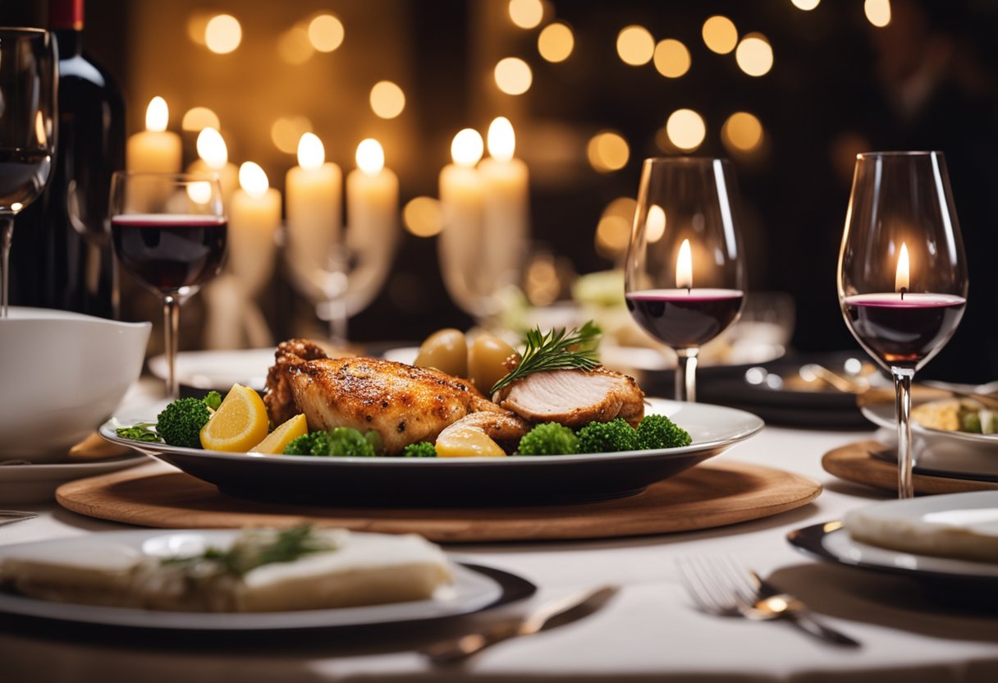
### Find the distance between the round wooden charger at (x=487, y=522) and the camera. Give it in inches. Roughly is fine.
36

### Find the distance between the silver knife at (x=521, y=625) and the camera. Give it in inches. Roughly is fine.
30

### Find the distance between the wine glass at (x=904, y=272) and the camera. Give it in inches. Roughly is fine.
37

### Find the distance between the silver fork at (x=748, y=598) and the camera. Give it in inches. Roughly is fine.
31

### Find the distance between the dinner plate at table setting at (x=455, y=469) and the camera. Give it in inches. Roughly is fine.
36

### Find the distance between the spot at (x=944, y=244) and the camera. Give it in inches. Roughly is fine.
37

### Q: distance between the roasted chicken piece at (x=368, y=396) and the silver knife at (x=521, y=625) (inches)? Roughly is fine.
10

### I'm trying to tell which is farther from the camera, the roasted chicken piece at (x=368, y=396) or the spot at (x=291, y=581).
roasted chicken piece at (x=368, y=396)

